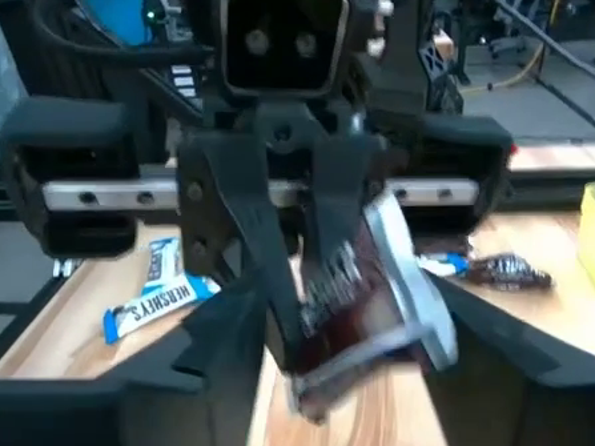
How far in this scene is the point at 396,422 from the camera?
282mm

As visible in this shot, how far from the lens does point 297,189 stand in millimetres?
158

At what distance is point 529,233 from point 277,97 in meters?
0.378

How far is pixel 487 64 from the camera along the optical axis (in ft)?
12.647

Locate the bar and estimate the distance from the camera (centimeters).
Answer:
(349, 308), 9.4 centimeters

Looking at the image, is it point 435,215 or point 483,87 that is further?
point 483,87

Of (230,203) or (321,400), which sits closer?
(321,400)

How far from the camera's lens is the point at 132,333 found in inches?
14.62

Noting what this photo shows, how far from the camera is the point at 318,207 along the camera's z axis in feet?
0.448

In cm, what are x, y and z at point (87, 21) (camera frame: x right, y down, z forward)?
(-20.8, -19.9, 43.0)

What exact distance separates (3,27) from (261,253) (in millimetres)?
3209

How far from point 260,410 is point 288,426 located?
0.077 feet

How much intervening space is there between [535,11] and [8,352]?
4037 mm

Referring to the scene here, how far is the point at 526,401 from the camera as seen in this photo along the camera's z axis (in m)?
0.061

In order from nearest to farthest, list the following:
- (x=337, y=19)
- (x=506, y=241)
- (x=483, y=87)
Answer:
(x=337, y=19) < (x=506, y=241) < (x=483, y=87)

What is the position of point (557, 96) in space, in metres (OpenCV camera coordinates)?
(1.946, -0.949, 3.178)

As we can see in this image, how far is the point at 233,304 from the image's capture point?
83 millimetres

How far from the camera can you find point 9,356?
361mm
